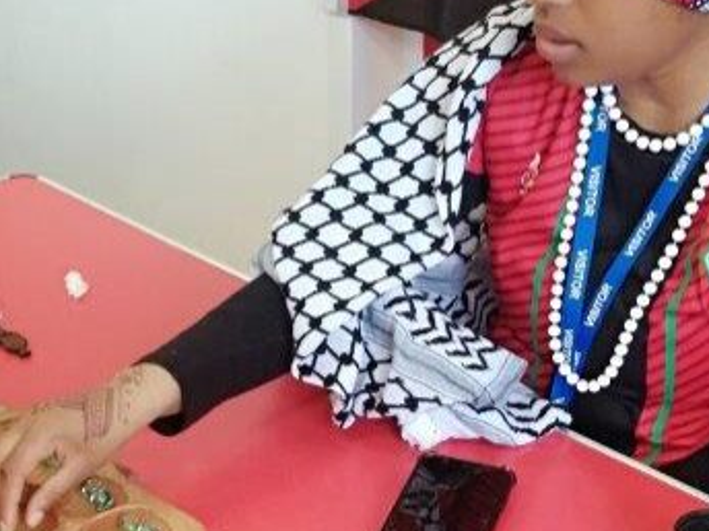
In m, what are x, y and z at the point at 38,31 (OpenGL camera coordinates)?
(-0.66, 0.49, -2.87)

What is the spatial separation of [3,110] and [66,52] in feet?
1.08

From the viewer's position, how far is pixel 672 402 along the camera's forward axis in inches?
49.3

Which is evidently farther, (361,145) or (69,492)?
(361,145)

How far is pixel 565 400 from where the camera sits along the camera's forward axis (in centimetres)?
125

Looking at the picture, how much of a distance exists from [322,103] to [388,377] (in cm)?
123

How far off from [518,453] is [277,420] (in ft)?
0.66

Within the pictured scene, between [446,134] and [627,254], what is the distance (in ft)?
0.62

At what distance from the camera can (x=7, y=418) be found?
1.15m

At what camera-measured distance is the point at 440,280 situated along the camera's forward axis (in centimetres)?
129

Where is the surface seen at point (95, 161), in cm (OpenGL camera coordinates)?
(-54, 22, -290)

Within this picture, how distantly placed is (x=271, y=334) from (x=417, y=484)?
0.19 meters

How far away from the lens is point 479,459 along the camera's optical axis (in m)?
1.14

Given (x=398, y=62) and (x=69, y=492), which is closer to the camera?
(x=69, y=492)

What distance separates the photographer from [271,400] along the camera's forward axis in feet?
3.98

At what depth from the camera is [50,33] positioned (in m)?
2.84

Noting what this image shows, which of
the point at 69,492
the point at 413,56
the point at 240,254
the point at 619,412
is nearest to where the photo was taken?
the point at 69,492

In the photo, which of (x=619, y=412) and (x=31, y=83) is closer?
(x=619, y=412)

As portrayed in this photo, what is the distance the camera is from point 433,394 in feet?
3.81

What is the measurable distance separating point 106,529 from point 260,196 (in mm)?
1562

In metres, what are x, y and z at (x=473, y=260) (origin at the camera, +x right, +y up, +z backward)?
(0.11, 0.01, -1.33)

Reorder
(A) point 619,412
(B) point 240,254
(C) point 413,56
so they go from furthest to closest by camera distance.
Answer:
(B) point 240,254, (C) point 413,56, (A) point 619,412

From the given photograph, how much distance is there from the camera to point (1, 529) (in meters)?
1.02
